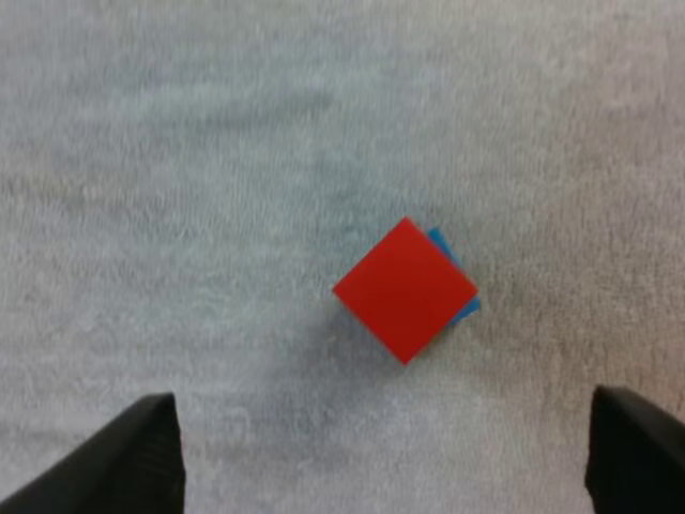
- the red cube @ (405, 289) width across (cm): 4
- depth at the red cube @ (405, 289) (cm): 24
